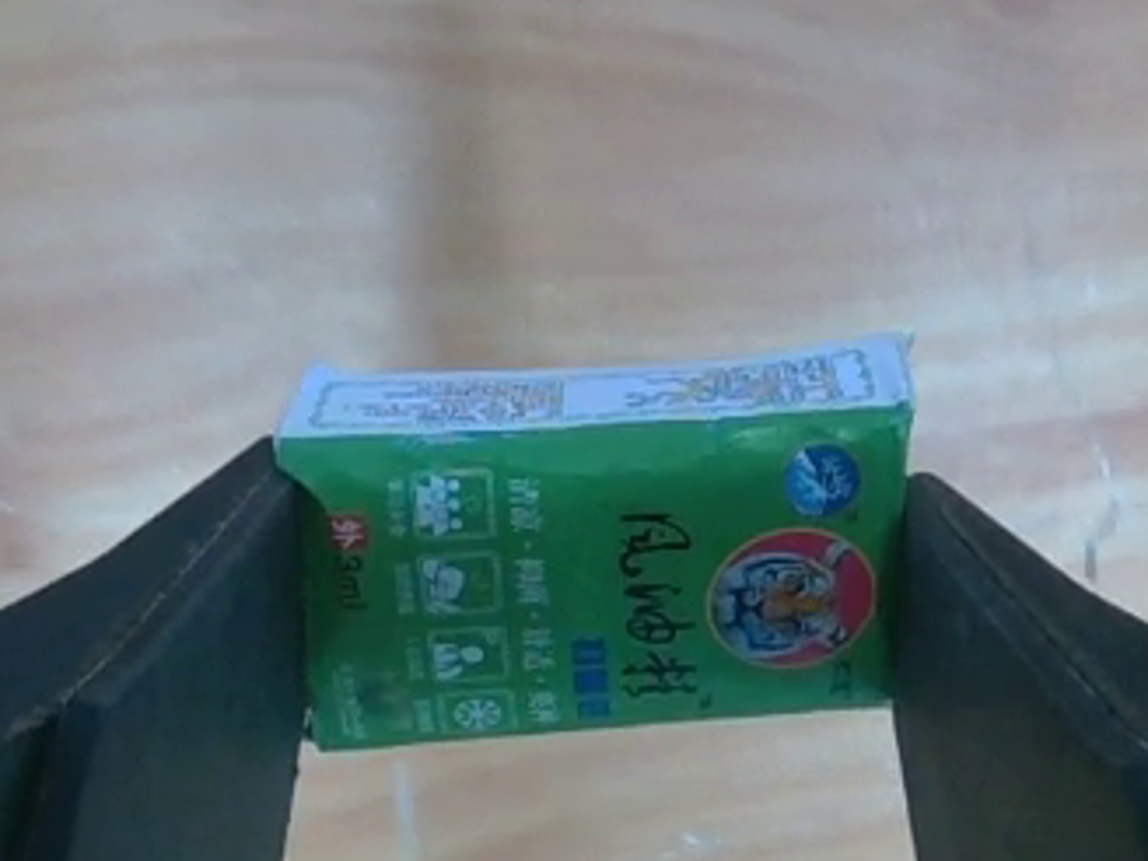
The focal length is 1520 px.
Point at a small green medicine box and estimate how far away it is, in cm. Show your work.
Position in the image: (603, 579)
Opposite edges: (590, 367), (611, 727)
Span in the image = sqrt((611 - 590)^2 + (727 - 367)^2) = 361 px
Physical span ≈ 3.3 cm
Depth = focal length * physical span / span in the image = 1520 * 3.3 / 361 = 13.9 cm
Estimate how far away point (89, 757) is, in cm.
8.0
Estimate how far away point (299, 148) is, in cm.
25.6
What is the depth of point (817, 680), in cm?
13.8
